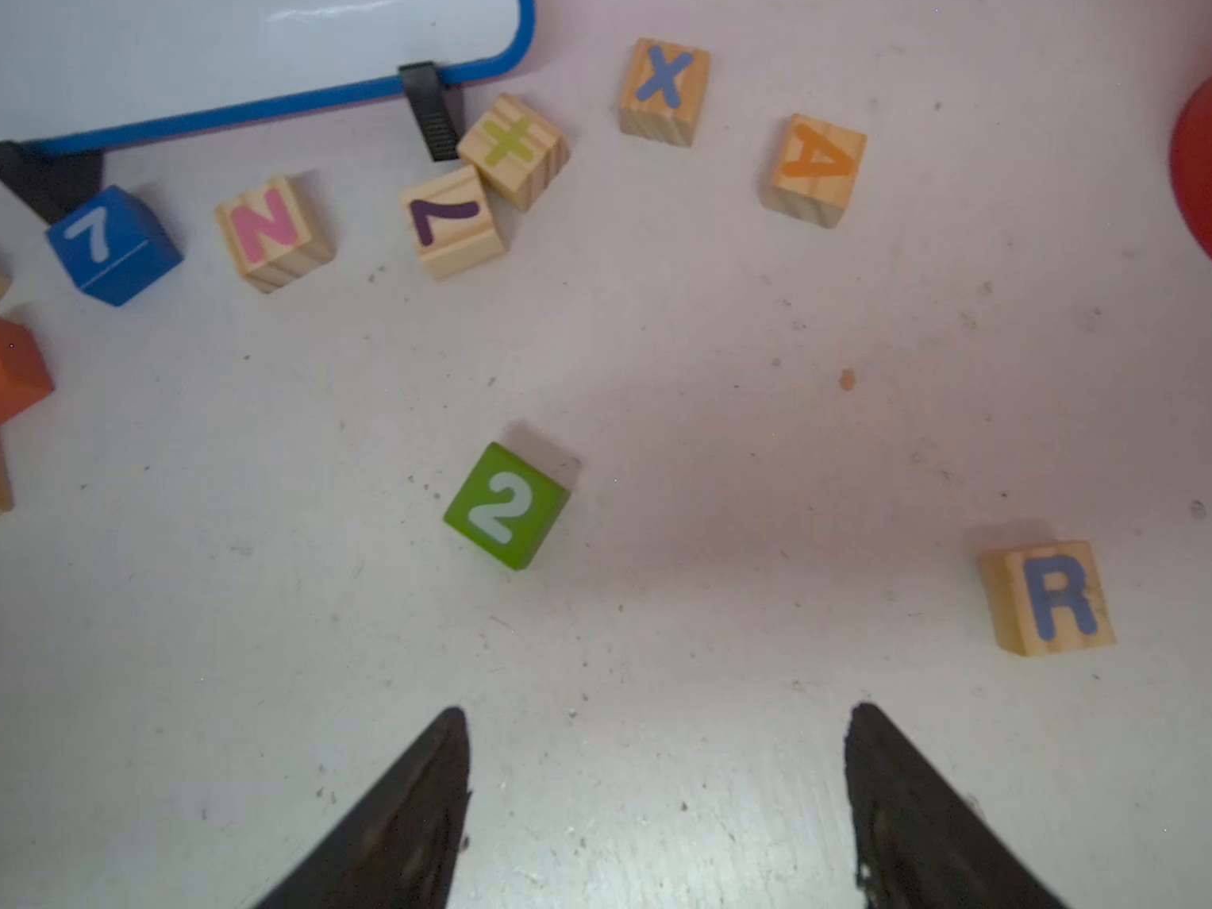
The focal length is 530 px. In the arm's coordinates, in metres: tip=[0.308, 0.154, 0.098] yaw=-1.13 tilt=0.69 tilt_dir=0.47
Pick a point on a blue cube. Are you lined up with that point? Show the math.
Blue cube: at (115, 248)
Going straight down, the gripper lands at: (678, 652)
Gap right in the image: about -0.211 m
Gap up in the image: about 0.133 m
Image right, in the arm's axes = (cos(yaw), sin(yaw)) = (cos(-1.13), sin(-1.13)) = (0.427, -0.904)
Image up, in the arm's axes = (-sin(yaw), cos(yaw)) = (0.904, 0.427)
Move = gap right * image right + gap up * image up = -0.211 * (0.427, -0.904) + 0.133 * (0.904, 0.427) = (0.030, 0.248) m
Goal = tip + move = (0.308, 0.154) + (0.030, 0.248) = (0.338, 0.402) m
Length of the move = sqrt(0.030^2 + 0.248^2) = 0.250 m
Lined up (within 0.02 m)? 0.250 >= 0.02, so no
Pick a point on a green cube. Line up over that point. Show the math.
Green cube: at (507, 503)
Going straight down, the gripper lands at: (678, 652)
Gap right in the image: about -0.057 m
Gap up in the image: about 0.046 m
Image right, in the arm's axes = (cos(yaw), sin(yaw)) = (cos(-1.13), sin(-1.13)) = (0.427, -0.904)
Image up, in the arm's axes = (-sin(yaw), cos(yaw)) = (0.904, 0.427)
Move = gap right * image right + gap up * image up = -0.057 * (0.427, -0.904) + 0.046 * (0.904, 0.427) = (0.017, 0.071) m
Goal = tip + move = (0.308, 0.154) + (0.017, 0.071) = (0.325, 0.225) m
Length of the move = sqrt(0.017^2 + 0.071^2) = 0.073 m
Lined up to begin with (within 0.02 m)? 0.073 >= 0.02, so no
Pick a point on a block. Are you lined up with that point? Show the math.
Block: at (1047, 599)
Going straight down, the gripper lands at: (678, 652)
Gap right in the image: about 0.119 m
Gap up in the image: about 0.019 m
Image right, in the arm's axes = (cos(yaw), sin(yaw)) = (cos(-1.13), sin(-1.13)) = (0.427, -0.904)
Image up, in the arm's axes = (-sin(yaw), cos(yaw)) = (0.904, 0.427)
Move = gap right * image right + gap up * image up = 0.119 * (0.427, -0.904) + 0.019 * (0.904, 0.427) = (0.068, -0.099) m
Goal = tip + move = (0.308, 0.154) + (0.068, -0.099) = (0.376, 0.055) m
Length of the move = sqrt(0.068^2 + (-0.099)^2) = 0.120 m
Lined up (within 0.02 m)? 0.120 >= 0.02, so no
